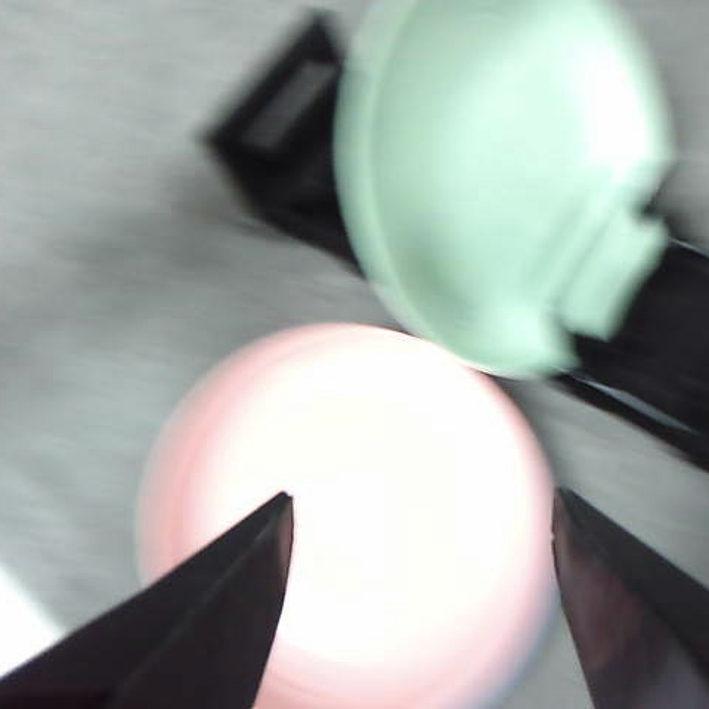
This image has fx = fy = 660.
[request] the depth at the green plate at pixel (504, 141)?
(A) 946 mm
(B) 579 mm
(C) 354 mm
[reply] (C)
[request] Where is the green plate at pixel (504, 141) left-right relative to the gripper fingers, and how far?
(A) 45 mm to the left
(B) 45 mm to the right
[reply] (B)
[request] in the cam frame, jaws up or down toward the green plate at pixel (504, 141)
(A) down
(B) up
[reply] (B)
